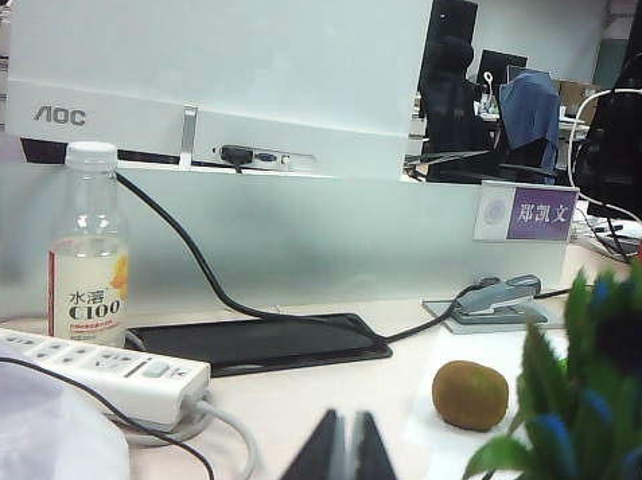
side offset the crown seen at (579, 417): 7.2 cm to the right
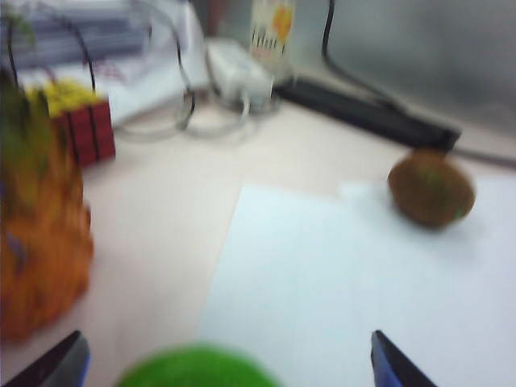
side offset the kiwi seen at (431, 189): 13.9 cm to the right
